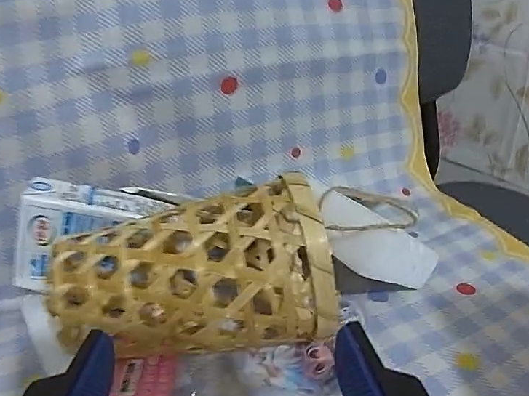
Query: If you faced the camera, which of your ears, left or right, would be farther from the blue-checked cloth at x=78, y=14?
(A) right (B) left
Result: B
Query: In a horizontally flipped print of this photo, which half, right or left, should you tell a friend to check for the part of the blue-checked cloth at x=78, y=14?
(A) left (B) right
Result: B
